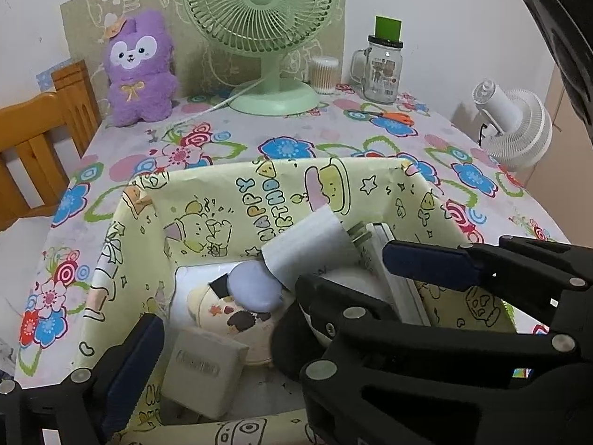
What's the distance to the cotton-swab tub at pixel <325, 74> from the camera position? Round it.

Its depth is about 51 centimetres.

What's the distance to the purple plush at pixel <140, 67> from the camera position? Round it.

Its depth is about 40 centimetres.

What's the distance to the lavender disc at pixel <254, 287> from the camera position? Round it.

Its depth is about 19 centimetres.

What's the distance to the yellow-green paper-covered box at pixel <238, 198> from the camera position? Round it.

Its depth is about 19 centimetres.

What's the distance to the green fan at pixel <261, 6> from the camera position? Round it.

Its depth is about 29 centimetres.

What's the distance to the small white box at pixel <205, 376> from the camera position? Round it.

Its depth is about 15 centimetres.

